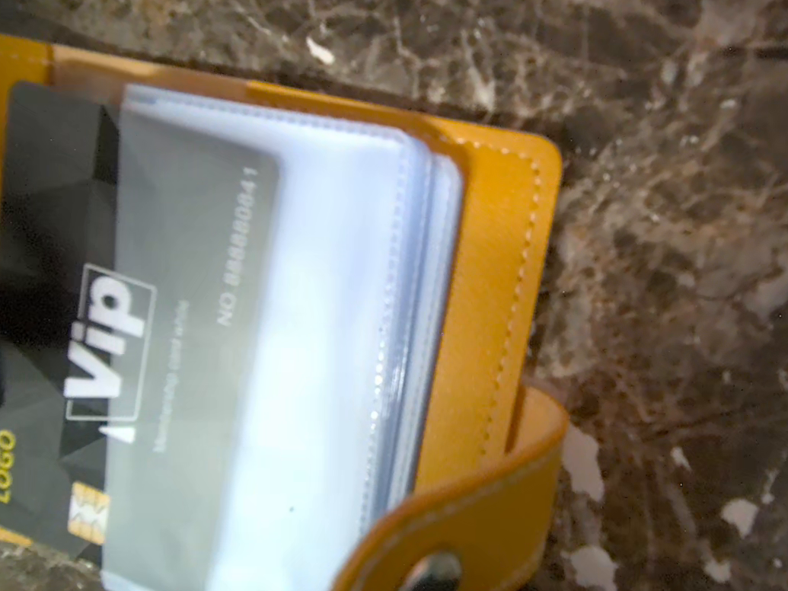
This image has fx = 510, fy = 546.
Operator: What's the approach-axis offset to the card holder near (497,231) from the fingertips, in cm? Just the number.
Robot: 1.6
Operator: State the lateral offset of the card holder near (497,231) with respect to the gripper tips. I need it in cm. Just the number. Count right as positive.
Robot: 0.5
